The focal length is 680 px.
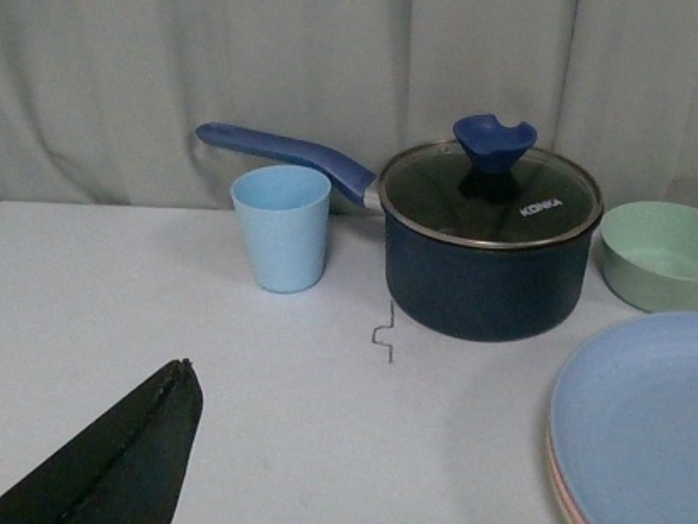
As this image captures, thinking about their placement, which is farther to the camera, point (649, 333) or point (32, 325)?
point (32, 325)

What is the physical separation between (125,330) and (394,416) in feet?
0.729

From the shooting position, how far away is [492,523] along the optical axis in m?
0.370

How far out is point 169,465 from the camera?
0.309 feet

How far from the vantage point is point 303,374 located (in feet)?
1.573

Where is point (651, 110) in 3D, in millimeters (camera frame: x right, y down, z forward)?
(252, -126, 538)

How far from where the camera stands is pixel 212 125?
0.590 metres

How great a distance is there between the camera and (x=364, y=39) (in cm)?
52.7

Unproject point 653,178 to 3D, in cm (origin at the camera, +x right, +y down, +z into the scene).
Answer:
(27.4, -7.5, 58.5)

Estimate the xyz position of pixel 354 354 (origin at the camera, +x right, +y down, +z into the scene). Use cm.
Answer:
(0.4, 6.6, 49.5)

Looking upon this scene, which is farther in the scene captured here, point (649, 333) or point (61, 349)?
point (61, 349)

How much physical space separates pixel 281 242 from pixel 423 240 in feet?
0.383

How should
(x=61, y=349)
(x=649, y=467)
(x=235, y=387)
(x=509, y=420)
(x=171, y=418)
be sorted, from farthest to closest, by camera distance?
1. (x=61, y=349)
2. (x=235, y=387)
3. (x=509, y=420)
4. (x=649, y=467)
5. (x=171, y=418)

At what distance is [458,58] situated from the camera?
0.526m

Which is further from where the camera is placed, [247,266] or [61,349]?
[247,266]

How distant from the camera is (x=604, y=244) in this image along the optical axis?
54.6 cm

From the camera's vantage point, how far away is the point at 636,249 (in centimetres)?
58.8

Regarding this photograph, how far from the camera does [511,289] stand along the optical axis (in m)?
0.466

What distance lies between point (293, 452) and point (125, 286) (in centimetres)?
23.7

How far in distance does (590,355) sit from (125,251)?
16.12 inches

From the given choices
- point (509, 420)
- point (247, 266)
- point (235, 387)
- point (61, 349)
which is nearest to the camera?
point (509, 420)

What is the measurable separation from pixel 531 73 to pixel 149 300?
0.359m

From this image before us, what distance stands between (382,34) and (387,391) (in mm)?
274
